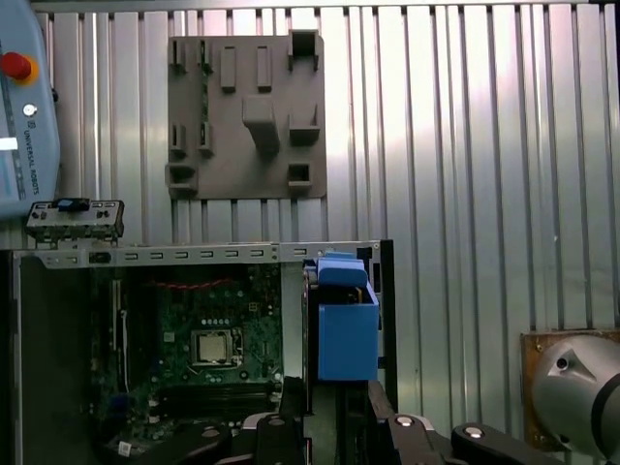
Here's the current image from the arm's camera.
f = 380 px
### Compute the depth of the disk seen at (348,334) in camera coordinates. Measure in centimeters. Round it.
Around 13 centimeters.

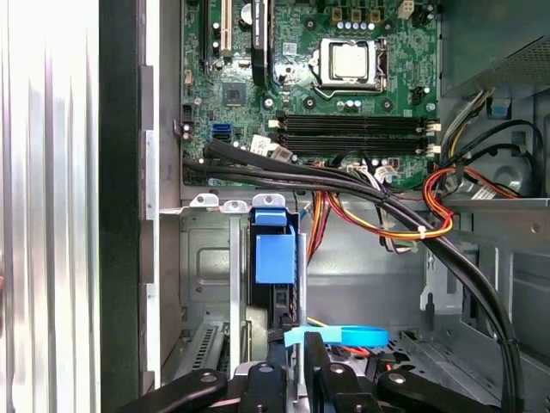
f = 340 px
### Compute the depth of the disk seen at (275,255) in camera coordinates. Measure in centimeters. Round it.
Around 18 centimeters.

